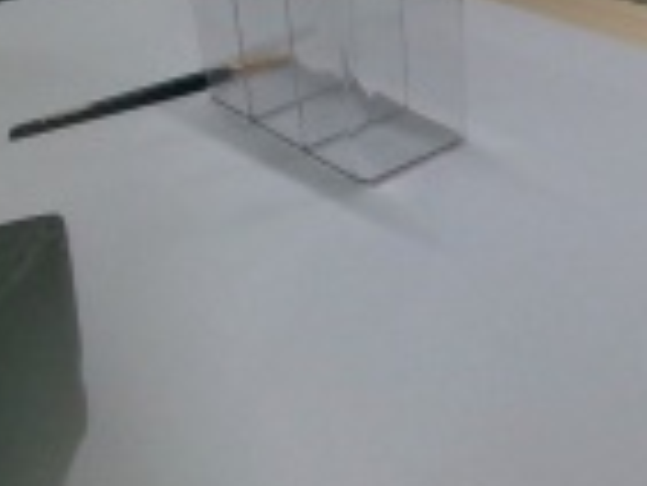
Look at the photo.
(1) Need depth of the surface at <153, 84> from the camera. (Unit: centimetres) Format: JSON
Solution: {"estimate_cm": 51.1}
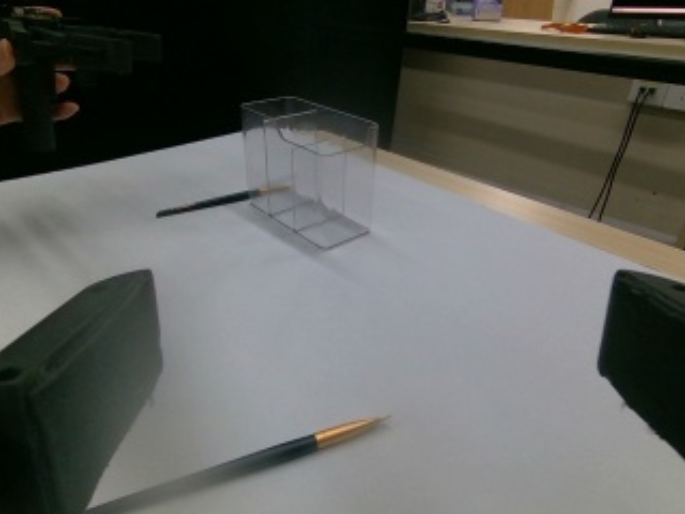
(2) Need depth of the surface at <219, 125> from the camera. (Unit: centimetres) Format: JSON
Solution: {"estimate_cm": 98.6}
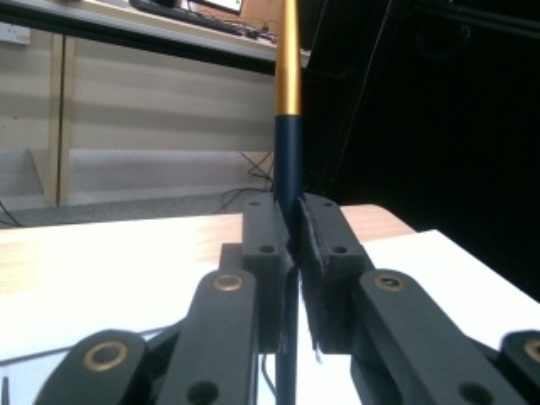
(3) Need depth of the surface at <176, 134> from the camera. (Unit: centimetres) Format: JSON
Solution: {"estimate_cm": 152.8}
